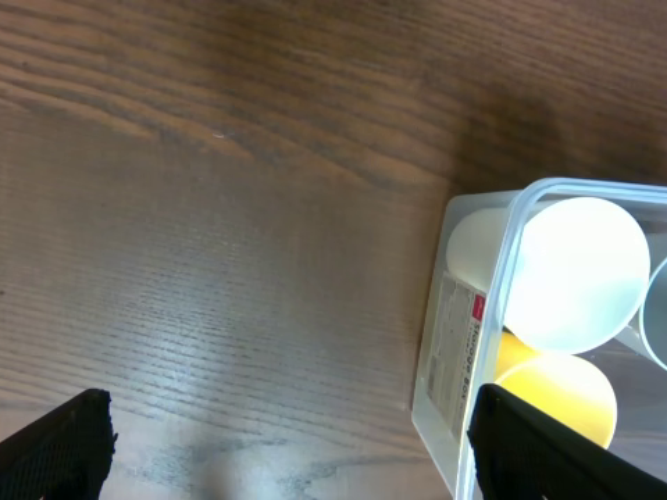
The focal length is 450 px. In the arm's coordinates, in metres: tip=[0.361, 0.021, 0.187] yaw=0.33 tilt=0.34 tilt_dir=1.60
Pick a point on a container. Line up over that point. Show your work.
Container: at (442, 364)
Going straight down, the gripper lands at: (248, 264)
Offset right in the picture ≈ 0.111 m
Offset up in the picture ≈ -0.053 m
Picture right, in the arm's axes = (cos(yaw), sin(yaw)) = (cos(0.33), sin(0.33)) = (0.946, 0.324)
Picture up, in the arm's axes = (-sin(yaw), cos(yaw)) = (-0.324, 0.946)
Move = offset right × picture right + offset up × picture up = 0.111 × (0.946, 0.324) + (-0.053) × (-0.324, 0.946) = (0.122, -0.014) m
Goal = tip + move = (0.361, 0.021) + (0.122, -0.014) = (0.483, 0.007) m
Length of the move = √(0.122² + (-0.014)²) = 0.123 m
Lined up already (within 0.02 m)? 0.123 ≥ 0.02, so no
